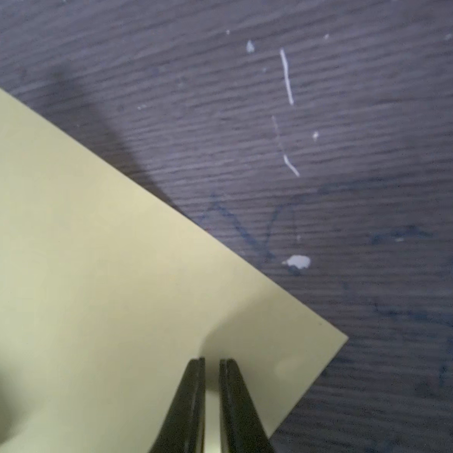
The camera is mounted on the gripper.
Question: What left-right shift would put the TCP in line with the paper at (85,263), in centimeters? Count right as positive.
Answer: -5.2

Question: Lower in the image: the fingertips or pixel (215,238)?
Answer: the fingertips

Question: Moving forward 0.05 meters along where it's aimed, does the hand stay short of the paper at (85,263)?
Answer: no

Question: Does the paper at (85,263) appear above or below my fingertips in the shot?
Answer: above

